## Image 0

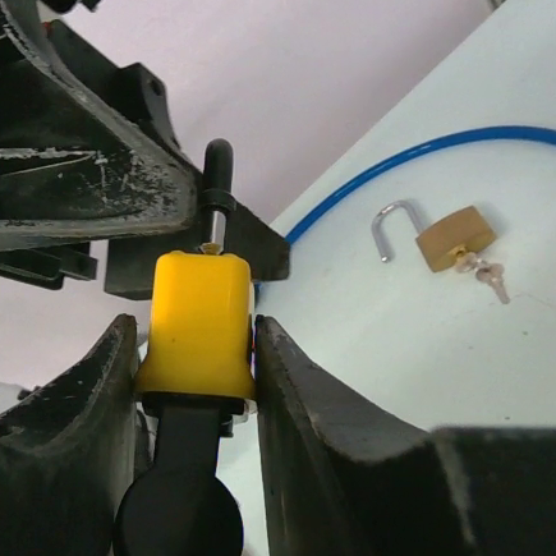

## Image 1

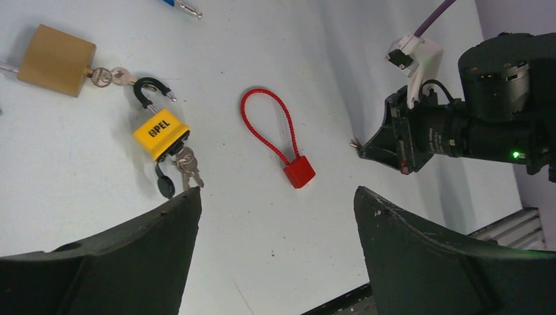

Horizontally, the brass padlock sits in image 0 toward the right.
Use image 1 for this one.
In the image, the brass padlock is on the left.
